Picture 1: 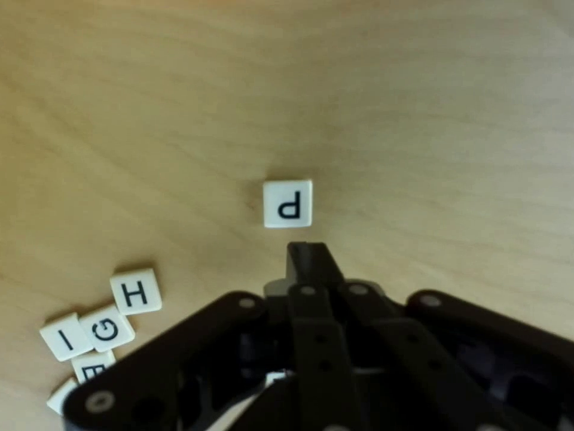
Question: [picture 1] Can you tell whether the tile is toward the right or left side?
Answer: left

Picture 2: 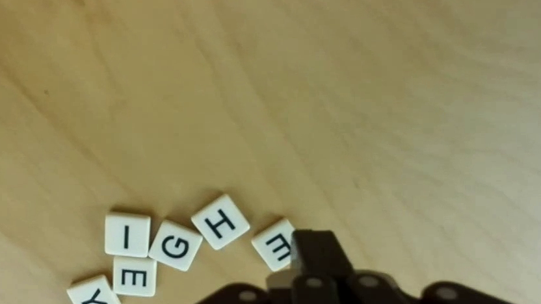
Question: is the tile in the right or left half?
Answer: left

